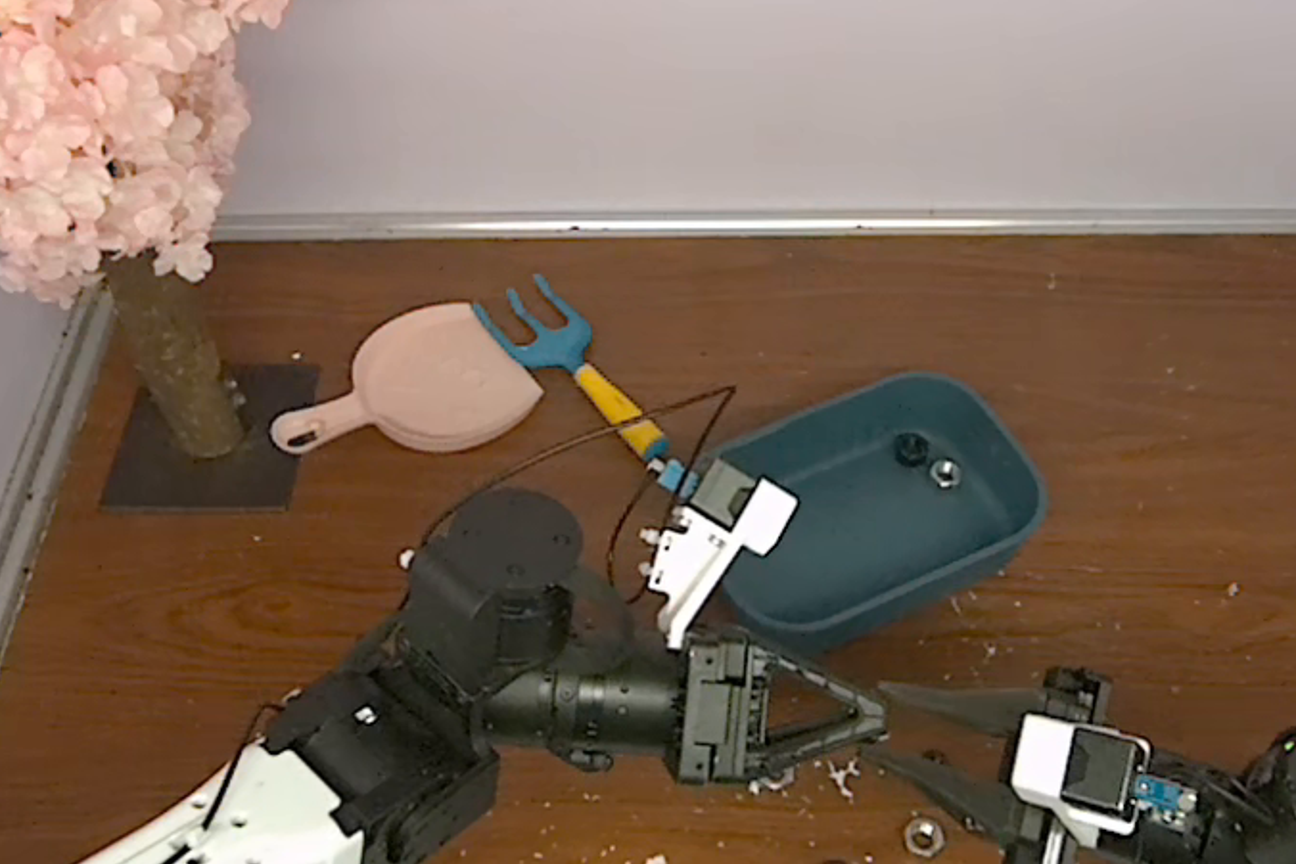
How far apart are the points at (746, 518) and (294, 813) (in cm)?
23.6
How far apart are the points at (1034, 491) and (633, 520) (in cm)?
40.8
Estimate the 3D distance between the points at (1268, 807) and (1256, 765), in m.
0.03
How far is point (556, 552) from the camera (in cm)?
58.4
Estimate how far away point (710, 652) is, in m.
0.61
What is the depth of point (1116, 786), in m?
0.55
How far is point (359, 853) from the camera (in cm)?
54.7
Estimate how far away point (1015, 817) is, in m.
0.62
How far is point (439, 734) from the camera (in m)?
0.61
